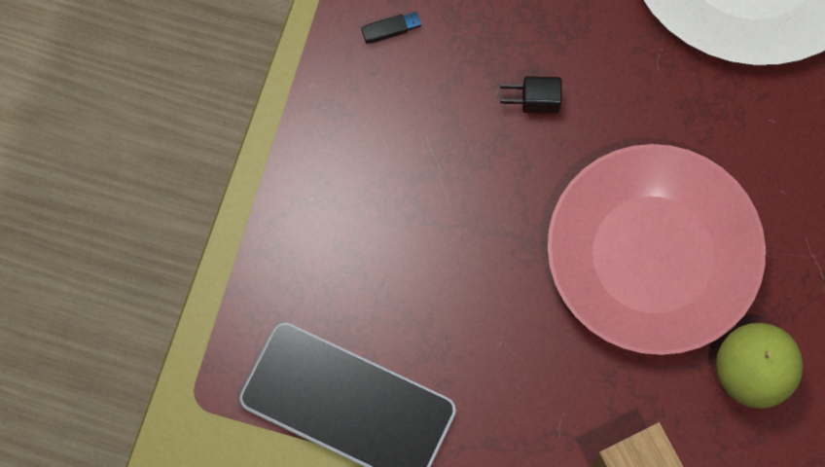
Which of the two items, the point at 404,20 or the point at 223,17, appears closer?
the point at 404,20

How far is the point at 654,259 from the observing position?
1.518 metres

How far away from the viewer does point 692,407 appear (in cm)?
149.0

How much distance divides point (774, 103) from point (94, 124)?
0.938m

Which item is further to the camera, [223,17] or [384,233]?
[223,17]

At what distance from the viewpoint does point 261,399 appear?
1.481 meters

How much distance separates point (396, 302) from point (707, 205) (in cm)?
25.8

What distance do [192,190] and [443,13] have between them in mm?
698

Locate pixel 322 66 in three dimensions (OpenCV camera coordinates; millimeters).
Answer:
(-73, -135, 1564)

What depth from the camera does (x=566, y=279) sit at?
149.8 centimetres

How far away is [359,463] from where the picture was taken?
4.821ft

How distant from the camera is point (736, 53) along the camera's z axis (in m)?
1.551

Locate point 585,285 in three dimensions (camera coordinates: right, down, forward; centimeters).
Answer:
(13.5, 4.1, 150.5)

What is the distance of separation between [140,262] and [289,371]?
730mm

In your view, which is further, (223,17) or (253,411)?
(223,17)

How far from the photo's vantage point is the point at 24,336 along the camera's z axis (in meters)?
2.157

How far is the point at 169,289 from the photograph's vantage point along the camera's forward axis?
7.130ft
